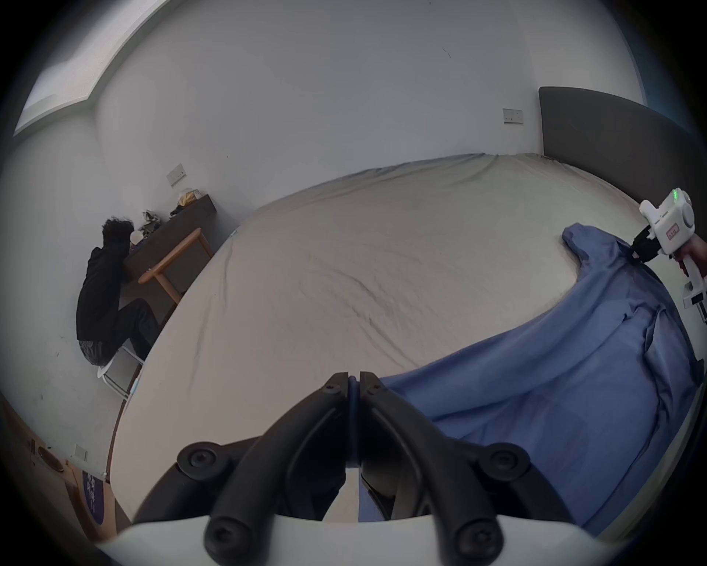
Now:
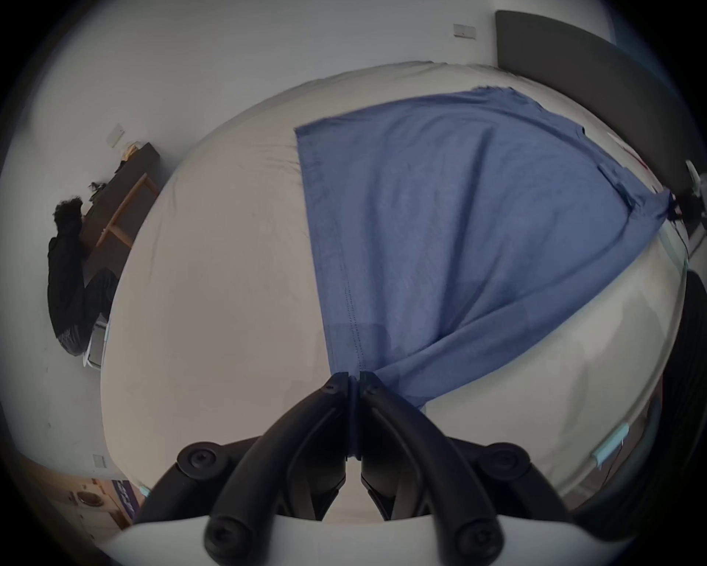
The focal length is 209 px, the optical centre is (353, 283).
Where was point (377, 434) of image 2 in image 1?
on the gripper
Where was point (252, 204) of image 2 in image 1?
[313, 362]
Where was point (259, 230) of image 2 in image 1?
hidden
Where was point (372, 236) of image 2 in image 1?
hidden
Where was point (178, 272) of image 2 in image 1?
[226, 398]
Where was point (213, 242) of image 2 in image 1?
[269, 390]
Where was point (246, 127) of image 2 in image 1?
[307, 221]
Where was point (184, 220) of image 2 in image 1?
[234, 330]
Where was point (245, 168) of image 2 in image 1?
[305, 295]
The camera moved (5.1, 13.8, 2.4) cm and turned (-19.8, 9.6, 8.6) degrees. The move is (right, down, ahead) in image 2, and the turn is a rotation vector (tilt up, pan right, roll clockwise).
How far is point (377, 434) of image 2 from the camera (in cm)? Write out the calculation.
Same point in image 1: it moves with the camera, so can't triangulate
Estimated depth ≈ 7.1 cm
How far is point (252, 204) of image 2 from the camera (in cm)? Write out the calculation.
Same point in image 1: (313, 362)
Lens distortion: too large to triangulate
Estimated depth ≈ 26.7 cm
